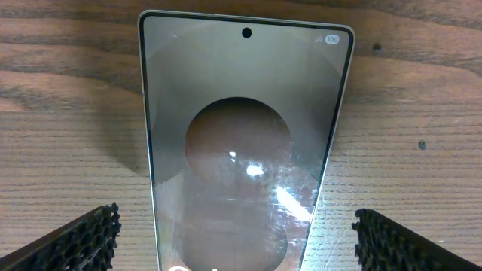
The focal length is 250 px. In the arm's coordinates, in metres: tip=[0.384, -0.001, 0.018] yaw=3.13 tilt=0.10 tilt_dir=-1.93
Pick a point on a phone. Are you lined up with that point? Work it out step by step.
Phone: at (245, 74)
Where the gripper would land: (239, 189)
Error right in the picture ~ 0.002 m
Error up in the picture ~ 0.054 m
Picture right, in the arm's axes = (cos(yaw), sin(yaw)) = (cos(3.13), sin(3.13)) = (-1.000, 0.012)
Picture up, in the arm's axes = (-sin(yaw), cos(yaw)) = (-0.012, -1.000)
Move = error right * picture right + error up * picture up = 0.002 * (-1.000, 0.012) + 0.054 * (-0.012, -1.000) = (-0.003, -0.054) m
Target = tip + move = (0.384, -0.001) + (-0.003, -0.054) = (0.381, -0.055) m
Length of the move = sqrt((-0.003)**2 + (-0.054)**2) = 0.054 m
Lined up (within 0.02 m)? 0.054 >= 0.02, so no
